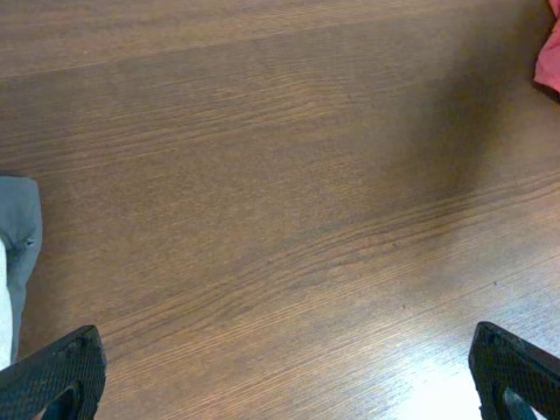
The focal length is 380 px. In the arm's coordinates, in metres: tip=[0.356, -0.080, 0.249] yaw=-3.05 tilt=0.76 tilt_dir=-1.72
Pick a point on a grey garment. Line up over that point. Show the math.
Grey garment: at (7, 197)
Where the gripper would land: (224, 323)
Error right in the image ≈ -0.179 m
Error up in the image ≈ 0.096 m
Image right, in the arm's axes = (cos(yaw), sin(yaw)) = (cos(-3.05), sin(-3.05)) = (-0.996, -0.091)
Image up, in the arm's axes = (-sin(yaw), cos(yaw)) = (0.091, -0.996)
Move = error right * image right + error up * image up = -0.179 * (-0.996, -0.091) + 0.096 * (0.091, -0.996) = (0.187, -0.079) m
Goal = tip + move = (0.356, -0.080) + (0.187, -0.079) = (0.543, -0.159) m
Length of the move = sqrt(0.187^2 + (-0.079)^2) = 0.203 m
Lined up before moving (within 0.02 m)? 0.203 >= 0.02, so no
